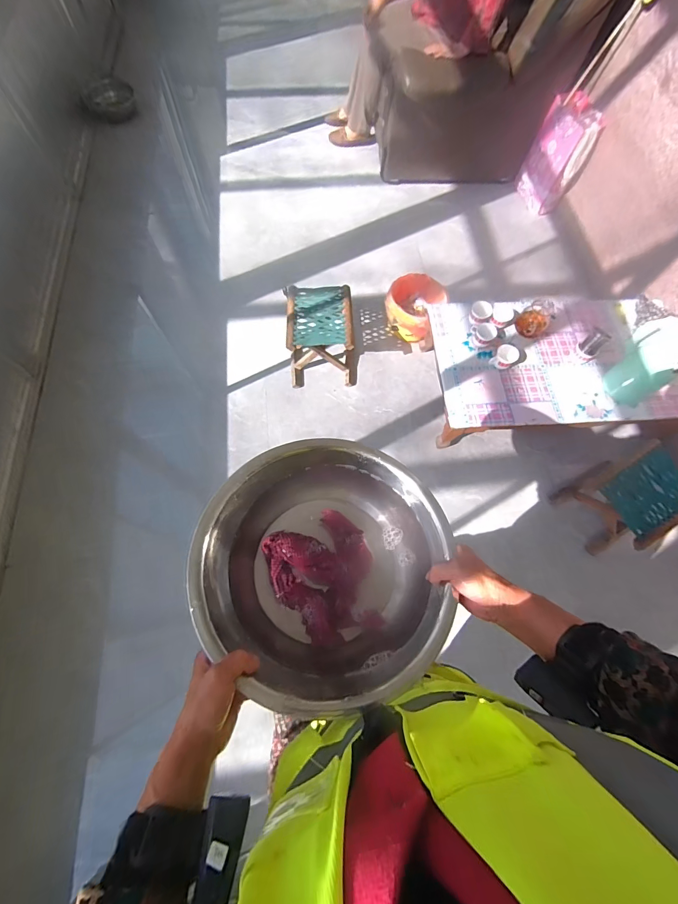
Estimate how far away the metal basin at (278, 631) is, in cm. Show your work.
Edge pixels: (318, 438), (318, 718)
Real size ≈ 37.8 cm
Size in pixels = 718 - 438 = 280 px
Focal length ≈ 360 px
Depth = focal length · real size / size in pixels = 360 · 37.8 / 280 = 48.6 cm
